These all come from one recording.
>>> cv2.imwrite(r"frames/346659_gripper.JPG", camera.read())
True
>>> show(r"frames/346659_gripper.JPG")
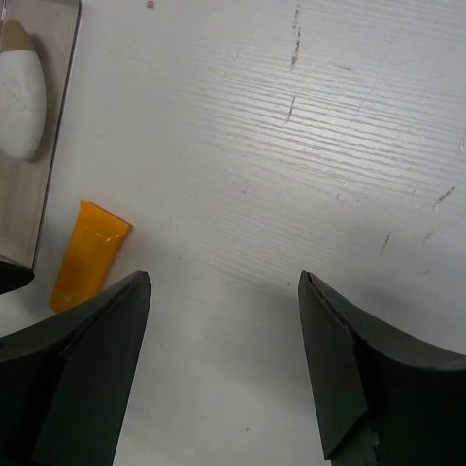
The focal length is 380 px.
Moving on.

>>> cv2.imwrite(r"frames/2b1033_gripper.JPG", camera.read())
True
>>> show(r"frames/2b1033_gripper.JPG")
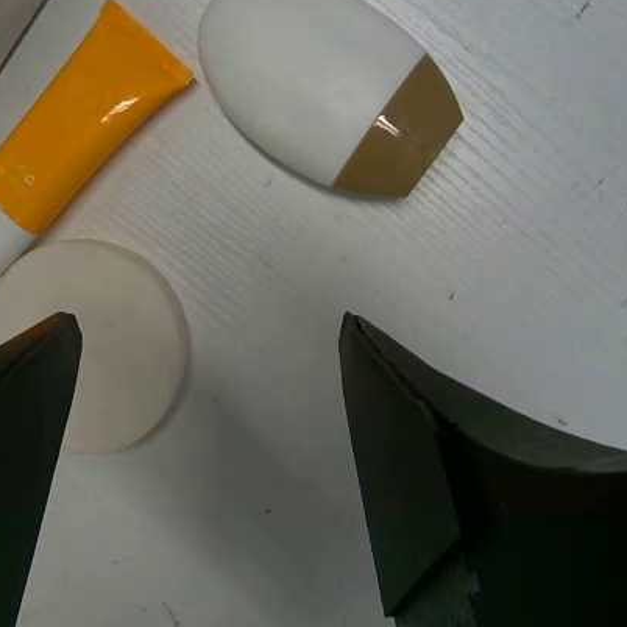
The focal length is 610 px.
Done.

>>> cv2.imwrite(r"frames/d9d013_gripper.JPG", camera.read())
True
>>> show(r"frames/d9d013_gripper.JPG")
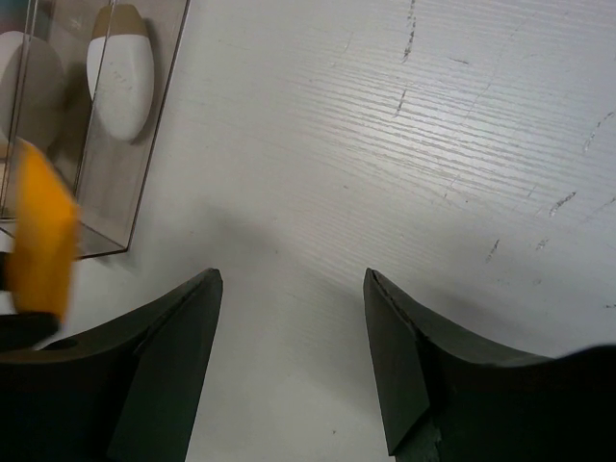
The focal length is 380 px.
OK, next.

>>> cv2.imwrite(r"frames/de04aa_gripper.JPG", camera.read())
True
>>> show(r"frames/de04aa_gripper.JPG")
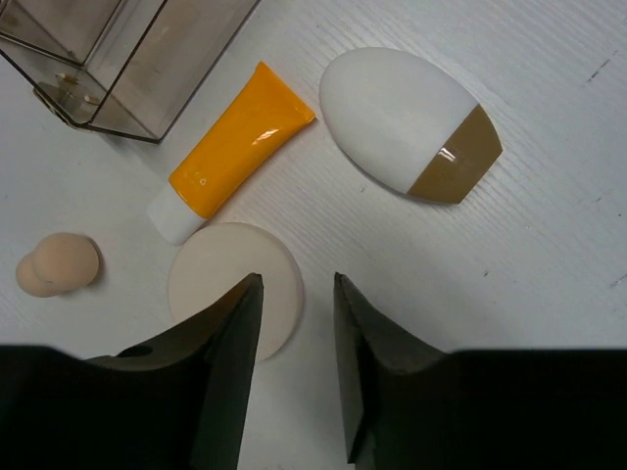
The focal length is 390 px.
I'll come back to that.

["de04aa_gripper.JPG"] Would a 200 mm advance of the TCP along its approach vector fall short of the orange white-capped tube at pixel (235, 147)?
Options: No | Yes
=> No
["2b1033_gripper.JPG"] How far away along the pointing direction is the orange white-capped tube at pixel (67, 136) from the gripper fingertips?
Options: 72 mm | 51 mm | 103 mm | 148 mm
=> 103 mm
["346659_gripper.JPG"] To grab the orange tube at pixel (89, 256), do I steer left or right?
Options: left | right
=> left
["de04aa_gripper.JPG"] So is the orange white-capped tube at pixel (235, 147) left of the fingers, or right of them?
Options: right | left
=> left
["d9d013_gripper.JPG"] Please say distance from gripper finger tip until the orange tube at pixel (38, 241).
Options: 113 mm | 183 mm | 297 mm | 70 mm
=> 113 mm
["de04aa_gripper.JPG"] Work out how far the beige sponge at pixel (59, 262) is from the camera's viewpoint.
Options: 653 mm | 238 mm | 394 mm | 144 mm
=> 238 mm
